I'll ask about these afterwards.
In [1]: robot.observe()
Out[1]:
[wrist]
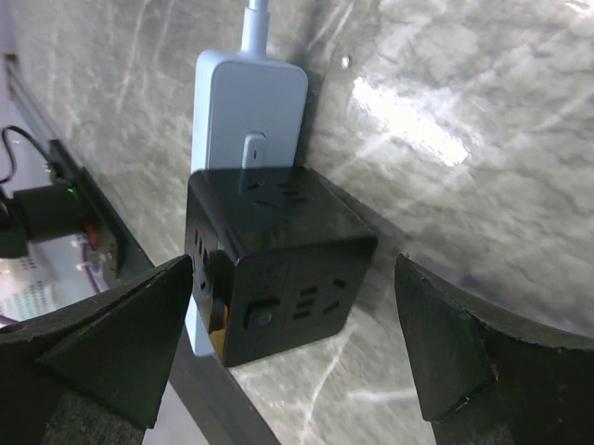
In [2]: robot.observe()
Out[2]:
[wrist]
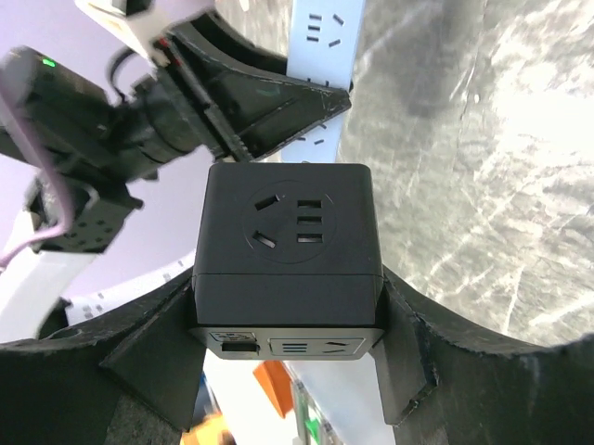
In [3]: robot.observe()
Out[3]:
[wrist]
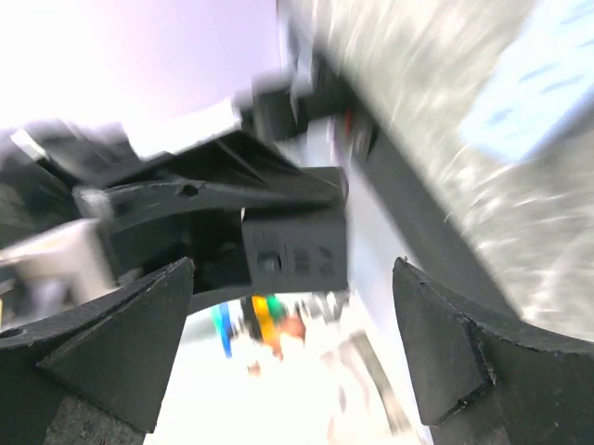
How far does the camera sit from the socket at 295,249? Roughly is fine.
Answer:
approx. 21 cm
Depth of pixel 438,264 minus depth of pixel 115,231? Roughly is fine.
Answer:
approx. 23 cm
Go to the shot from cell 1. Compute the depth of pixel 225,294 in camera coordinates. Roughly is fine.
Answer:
approx. 12 cm
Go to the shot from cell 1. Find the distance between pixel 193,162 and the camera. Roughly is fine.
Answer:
approx. 17 cm
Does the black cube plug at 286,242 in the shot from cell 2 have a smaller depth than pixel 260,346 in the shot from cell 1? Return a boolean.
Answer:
true
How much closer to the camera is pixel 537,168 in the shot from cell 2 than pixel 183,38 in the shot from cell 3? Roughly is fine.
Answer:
44 cm
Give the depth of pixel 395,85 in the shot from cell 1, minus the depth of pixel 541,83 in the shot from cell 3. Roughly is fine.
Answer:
-5 cm
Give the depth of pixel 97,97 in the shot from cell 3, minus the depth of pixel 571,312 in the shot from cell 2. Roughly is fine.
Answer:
46 cm
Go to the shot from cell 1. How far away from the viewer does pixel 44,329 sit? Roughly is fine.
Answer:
approx. 8 cm
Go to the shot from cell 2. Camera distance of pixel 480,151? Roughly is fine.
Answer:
approx. 27 cm
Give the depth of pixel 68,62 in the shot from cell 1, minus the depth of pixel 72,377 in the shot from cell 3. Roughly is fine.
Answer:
30 cm
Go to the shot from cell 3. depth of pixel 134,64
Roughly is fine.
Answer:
approx. 68 cm
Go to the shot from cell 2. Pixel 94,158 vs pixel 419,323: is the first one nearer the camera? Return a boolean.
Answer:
false
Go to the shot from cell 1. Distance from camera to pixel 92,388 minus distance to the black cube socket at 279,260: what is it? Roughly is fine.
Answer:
approx. -4 cm
